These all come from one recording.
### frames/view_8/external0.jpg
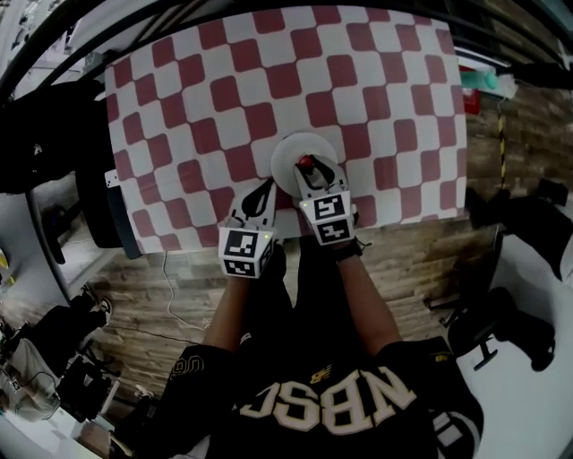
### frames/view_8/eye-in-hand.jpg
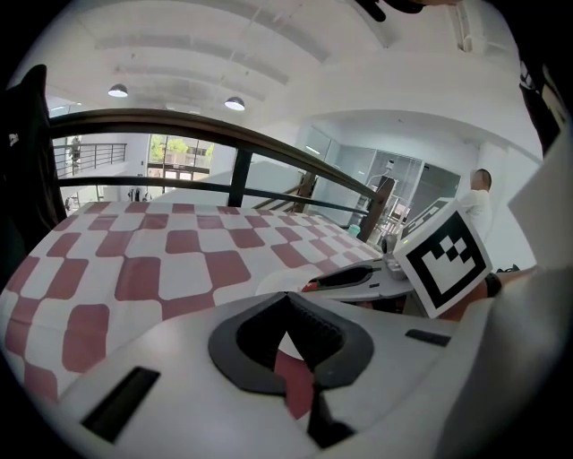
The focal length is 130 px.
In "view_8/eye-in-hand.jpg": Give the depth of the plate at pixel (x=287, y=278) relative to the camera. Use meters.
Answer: ~0.22 m
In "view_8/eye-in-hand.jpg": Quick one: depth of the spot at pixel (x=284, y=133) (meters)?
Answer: ~3.12 m
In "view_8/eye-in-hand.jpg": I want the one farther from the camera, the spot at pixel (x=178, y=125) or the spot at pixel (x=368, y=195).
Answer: the spot at pixel (x=368, y=195)
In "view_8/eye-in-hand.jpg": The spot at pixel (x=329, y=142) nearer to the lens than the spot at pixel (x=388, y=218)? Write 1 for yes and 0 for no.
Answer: 0
